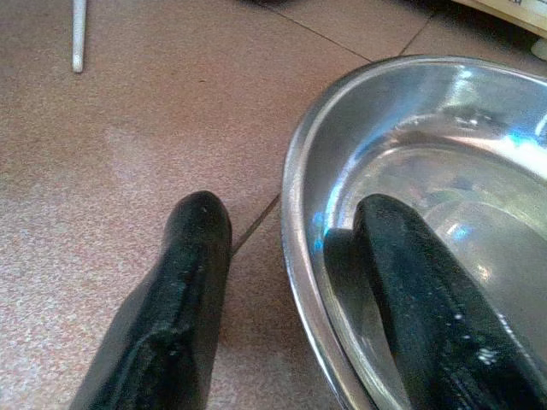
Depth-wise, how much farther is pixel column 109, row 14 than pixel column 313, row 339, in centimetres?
9.9 centimetres
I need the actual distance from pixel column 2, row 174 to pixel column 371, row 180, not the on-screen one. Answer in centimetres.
12.9 centimetres
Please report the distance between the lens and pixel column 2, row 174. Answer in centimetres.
11.0 centimetres
